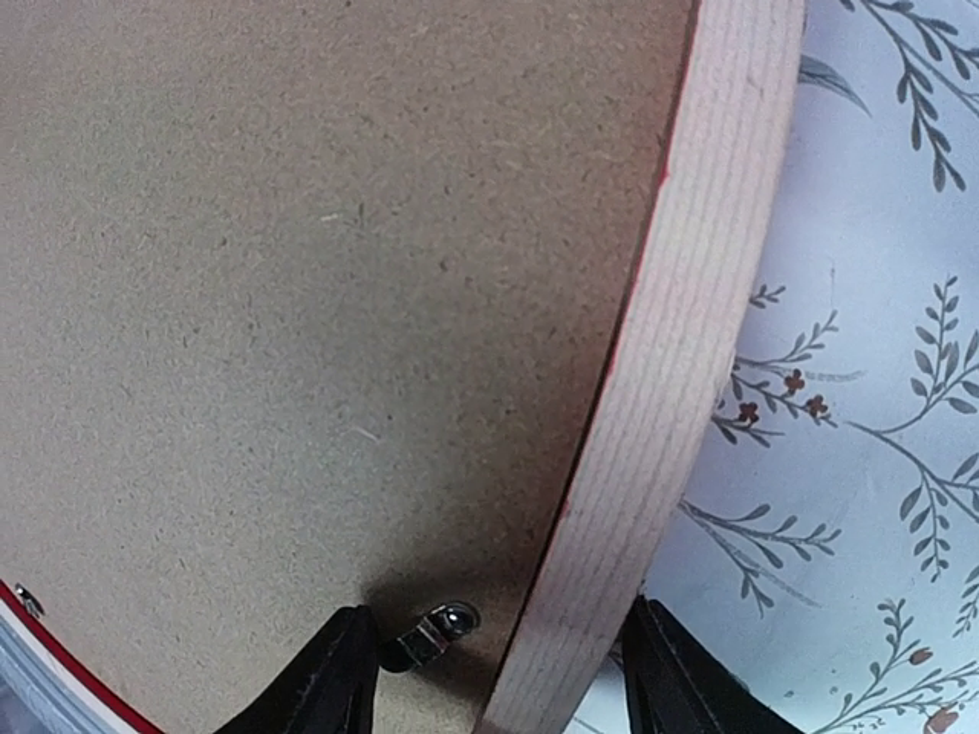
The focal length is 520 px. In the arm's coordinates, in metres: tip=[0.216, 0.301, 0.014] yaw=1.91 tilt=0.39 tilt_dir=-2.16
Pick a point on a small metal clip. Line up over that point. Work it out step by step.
Small metal clip: pixel (450, 620)
Spot straight below the gripper: (499, 631)
Offset right in the image: about -0.010 m
Offset up in the image: about 0.002 m
Image right, in the arm's axes = (cos(yaw), sin(yaw)) = (cos(1.91), sin(1.91)) = (-0.333, 0.943)
Image up, in the arm's axes = (-sin(yaw), cos(yaw)) = (-0.943, -0.333)
Move = offset right * image right + offset up * image up = -0.010 * (-0.333, 0.943) + 0.002 * (-0.943, -0.333) = (0.001, -0.010) m
New position = tip + move = (0.216, 0.301) + (0.001, -0.010) = (0.217, 0.291) m
Distance to move = sqrt(0.001^2 + (-0.010)^2) = 0.010 m
Lined up to begin with (within 0.02 m)? 0.010 < 0.02, so yes
